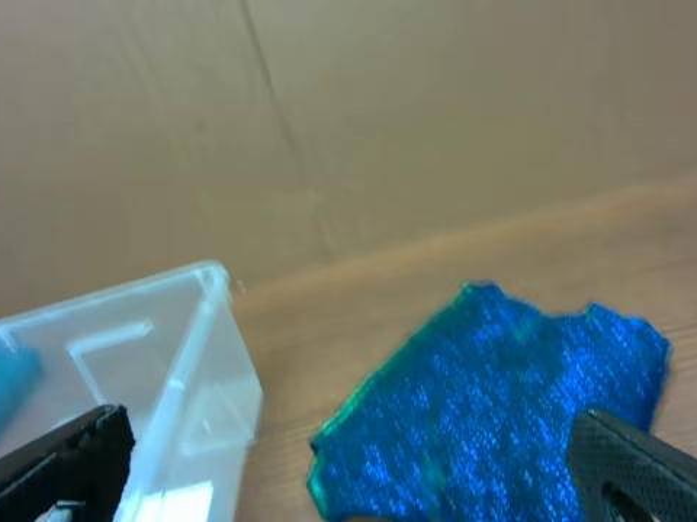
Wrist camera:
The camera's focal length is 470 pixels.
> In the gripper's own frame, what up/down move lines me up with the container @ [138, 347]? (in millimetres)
193 mm down
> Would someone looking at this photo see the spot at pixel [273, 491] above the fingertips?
no
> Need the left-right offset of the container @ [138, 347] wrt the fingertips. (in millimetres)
203 mm left
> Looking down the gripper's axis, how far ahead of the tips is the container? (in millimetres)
about 301 mm
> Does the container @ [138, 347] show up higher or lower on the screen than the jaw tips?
higher
